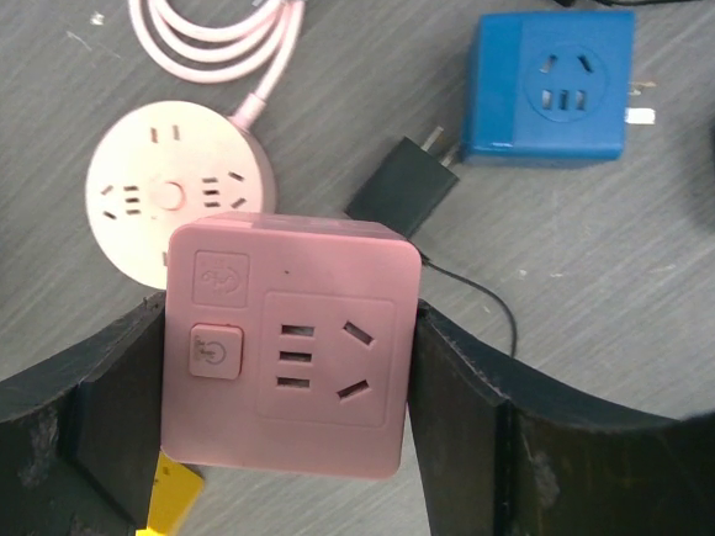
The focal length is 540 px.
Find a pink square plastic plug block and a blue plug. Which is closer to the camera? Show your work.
Pink square plastic plug block: pixel (289, 317), depth: about 12.1 cm
Blue plug: pixel (550, 58), depth: about 21.3 cm
Depths: 12.1 < 21.3
Closer to the camera: pink square plastic plug block
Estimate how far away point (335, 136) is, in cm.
29.1
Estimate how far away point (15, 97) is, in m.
0.330
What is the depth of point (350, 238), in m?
0.120
